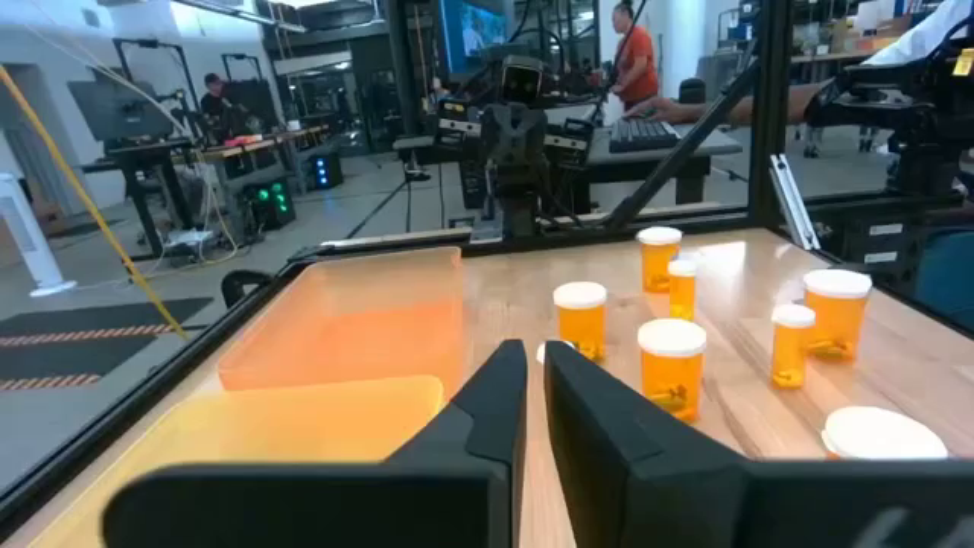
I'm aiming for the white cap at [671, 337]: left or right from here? Right
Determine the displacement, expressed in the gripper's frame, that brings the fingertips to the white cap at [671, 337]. 4.4 inches to the right, 3.8 inches down and 8.1 inches forward
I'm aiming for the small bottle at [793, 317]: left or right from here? Right
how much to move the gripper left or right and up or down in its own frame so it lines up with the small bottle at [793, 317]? 8.2 inches to the right and 3.6 inches down
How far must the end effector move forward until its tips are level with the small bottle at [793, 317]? ~8.9 inches
